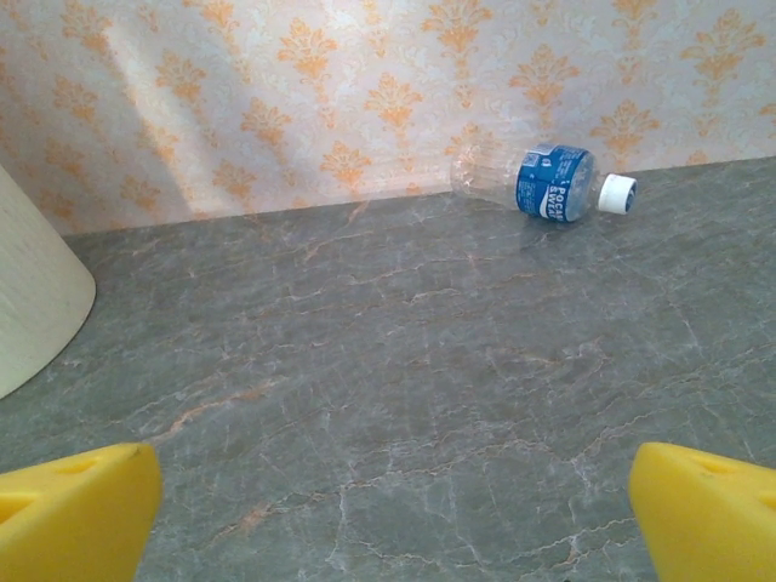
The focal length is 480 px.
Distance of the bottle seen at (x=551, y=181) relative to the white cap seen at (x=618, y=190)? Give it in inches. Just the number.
2.1
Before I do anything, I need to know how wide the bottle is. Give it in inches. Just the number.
2.4
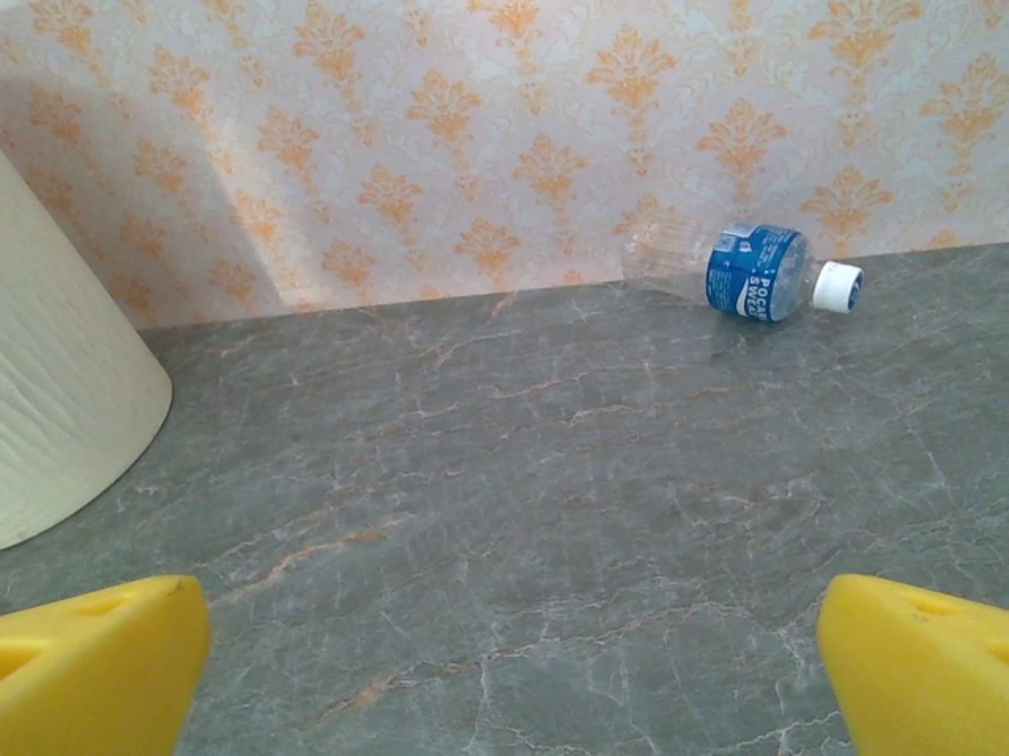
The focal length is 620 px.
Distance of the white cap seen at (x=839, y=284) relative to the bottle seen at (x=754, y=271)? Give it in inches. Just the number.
2.0
